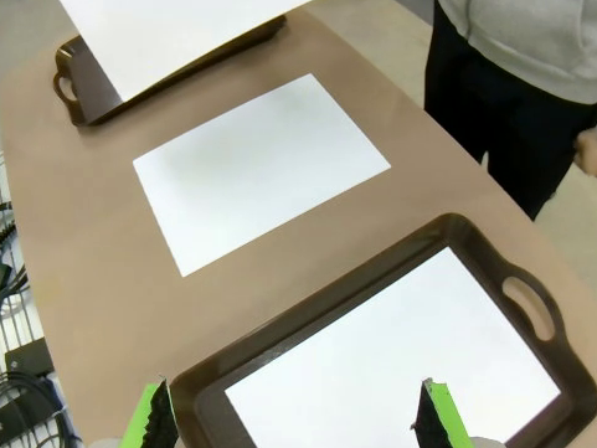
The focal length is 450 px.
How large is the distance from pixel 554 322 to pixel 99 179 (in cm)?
62.4

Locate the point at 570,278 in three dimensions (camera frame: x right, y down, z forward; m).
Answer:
(0.329, 0.061, 0.470)

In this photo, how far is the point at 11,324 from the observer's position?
0.672 m

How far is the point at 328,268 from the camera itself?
20.02 inches

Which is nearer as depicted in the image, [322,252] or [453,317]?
[453,317]

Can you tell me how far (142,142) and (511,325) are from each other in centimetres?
55.7

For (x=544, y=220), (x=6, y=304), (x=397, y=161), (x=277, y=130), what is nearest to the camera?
(x=397, y=161)

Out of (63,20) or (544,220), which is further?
(63,20)

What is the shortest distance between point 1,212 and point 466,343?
865 millimetres

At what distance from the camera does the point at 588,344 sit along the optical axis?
0.429 m

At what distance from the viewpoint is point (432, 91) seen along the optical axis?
852 mm

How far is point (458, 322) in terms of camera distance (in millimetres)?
456

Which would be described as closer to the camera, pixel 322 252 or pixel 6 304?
pixel 322 252

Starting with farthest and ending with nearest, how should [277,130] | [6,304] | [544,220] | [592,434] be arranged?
[544,220] → [6,304] → [277,130] → [592,434]

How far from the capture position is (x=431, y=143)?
0.581 m

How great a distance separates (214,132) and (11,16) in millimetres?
3170

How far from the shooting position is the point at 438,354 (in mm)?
441

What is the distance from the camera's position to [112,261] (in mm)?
542

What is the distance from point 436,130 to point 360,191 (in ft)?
0.485

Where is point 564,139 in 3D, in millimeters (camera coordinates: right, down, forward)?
(466, -155, 683)

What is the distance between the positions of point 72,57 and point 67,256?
452 millimetres

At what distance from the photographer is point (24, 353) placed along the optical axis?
0.632m

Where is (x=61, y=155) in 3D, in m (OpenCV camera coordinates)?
(-0.380, -0.115, 0.646)
